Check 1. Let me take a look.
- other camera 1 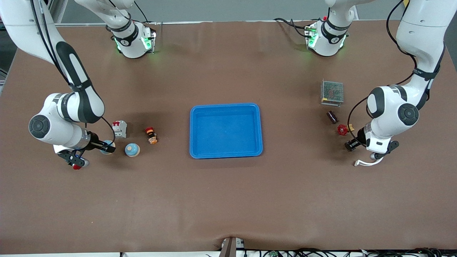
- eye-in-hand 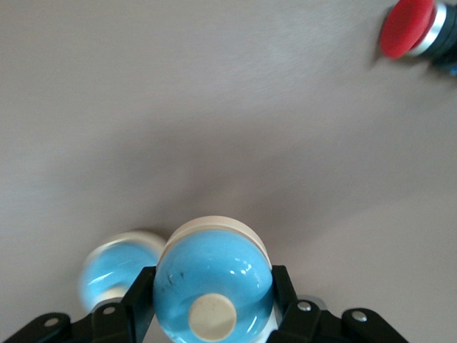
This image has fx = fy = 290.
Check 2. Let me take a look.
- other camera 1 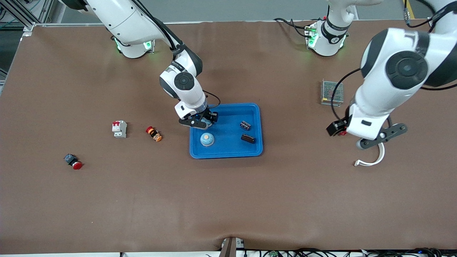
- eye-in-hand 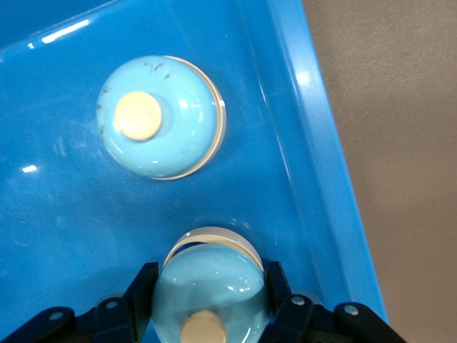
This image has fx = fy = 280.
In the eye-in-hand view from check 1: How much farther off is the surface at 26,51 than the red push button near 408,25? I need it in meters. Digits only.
0.035

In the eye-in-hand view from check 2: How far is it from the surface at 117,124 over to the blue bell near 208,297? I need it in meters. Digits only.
0.083

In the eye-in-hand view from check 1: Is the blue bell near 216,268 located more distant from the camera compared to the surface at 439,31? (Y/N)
N

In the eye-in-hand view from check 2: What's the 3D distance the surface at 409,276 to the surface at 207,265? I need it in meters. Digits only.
0.119

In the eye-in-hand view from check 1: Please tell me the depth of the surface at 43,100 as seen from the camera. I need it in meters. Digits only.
0.199

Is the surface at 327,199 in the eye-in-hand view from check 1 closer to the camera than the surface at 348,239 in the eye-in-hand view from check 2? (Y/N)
N

